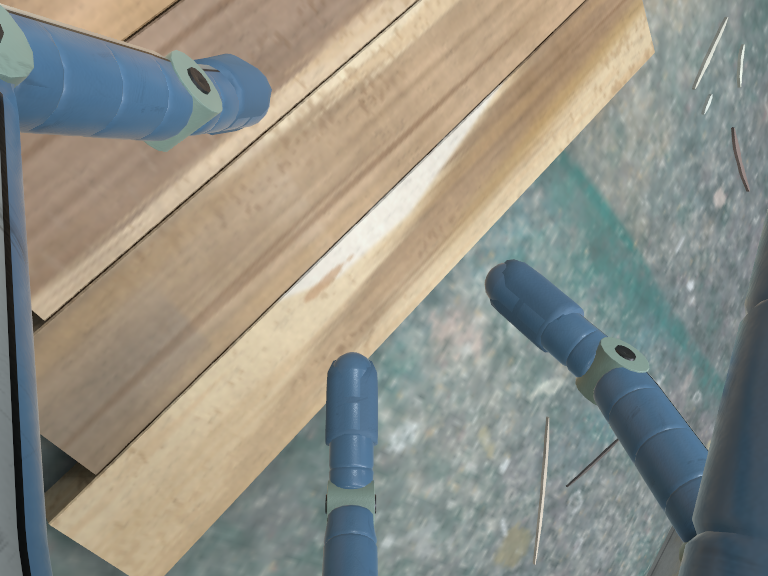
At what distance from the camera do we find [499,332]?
16.36 inches

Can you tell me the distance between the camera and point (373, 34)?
28.4 centimetres

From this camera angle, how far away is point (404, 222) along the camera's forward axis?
32.1 centimetres

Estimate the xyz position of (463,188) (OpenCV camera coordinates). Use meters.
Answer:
(0.041, -0.051, 0.338)

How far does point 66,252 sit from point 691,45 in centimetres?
42.6

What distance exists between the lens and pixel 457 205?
33.9 cm

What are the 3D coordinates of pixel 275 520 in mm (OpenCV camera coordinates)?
(-57, 121, 346)

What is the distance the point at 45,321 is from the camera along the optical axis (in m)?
0.24

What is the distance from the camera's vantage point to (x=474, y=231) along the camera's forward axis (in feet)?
1.15

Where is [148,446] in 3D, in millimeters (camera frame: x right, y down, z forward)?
(-96, 65, 270)

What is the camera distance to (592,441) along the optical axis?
0.52 meters

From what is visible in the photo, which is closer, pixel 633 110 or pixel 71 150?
pixel 71 150

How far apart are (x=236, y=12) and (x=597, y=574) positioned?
54.0cm

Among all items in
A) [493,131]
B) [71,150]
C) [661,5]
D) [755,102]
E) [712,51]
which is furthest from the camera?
[755,102]

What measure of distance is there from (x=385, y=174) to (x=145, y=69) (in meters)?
0.21

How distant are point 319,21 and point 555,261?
0.760 feet

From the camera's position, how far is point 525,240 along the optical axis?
40.8 cm

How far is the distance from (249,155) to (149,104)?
170 millimetres

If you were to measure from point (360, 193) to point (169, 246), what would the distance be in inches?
3.53

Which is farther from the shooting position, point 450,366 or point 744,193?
point 744,193

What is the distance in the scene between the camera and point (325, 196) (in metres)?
0.29

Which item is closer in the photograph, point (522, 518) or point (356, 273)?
point (356, 273)

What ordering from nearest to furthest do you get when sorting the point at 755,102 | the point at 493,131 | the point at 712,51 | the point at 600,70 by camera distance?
1. the point at 493,131
2. the point at 600,70
3. the point at 712,51
4. the point at 755,102
